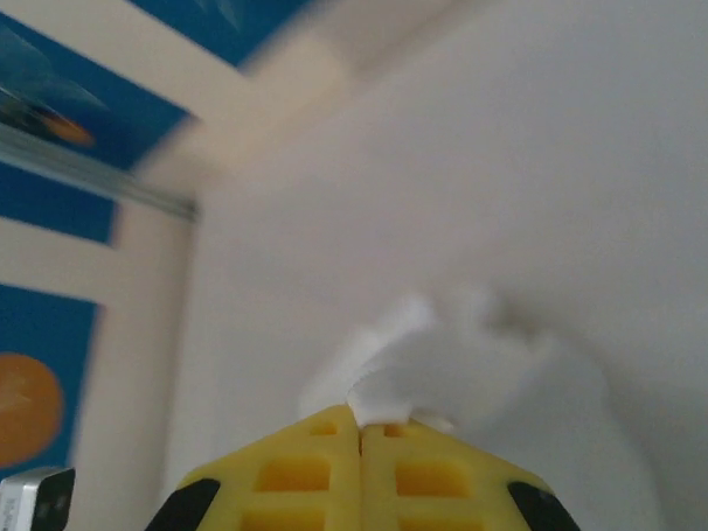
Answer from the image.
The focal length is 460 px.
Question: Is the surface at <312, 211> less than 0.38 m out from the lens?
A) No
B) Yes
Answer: A

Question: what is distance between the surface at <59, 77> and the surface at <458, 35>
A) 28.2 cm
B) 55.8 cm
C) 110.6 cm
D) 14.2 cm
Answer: B

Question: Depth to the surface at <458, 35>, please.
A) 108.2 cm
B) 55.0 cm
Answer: B

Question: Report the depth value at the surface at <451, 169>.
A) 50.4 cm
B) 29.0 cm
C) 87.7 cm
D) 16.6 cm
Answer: A

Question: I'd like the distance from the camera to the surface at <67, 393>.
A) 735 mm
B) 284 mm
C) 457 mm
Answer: A

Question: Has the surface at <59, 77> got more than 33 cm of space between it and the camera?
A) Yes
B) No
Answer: A

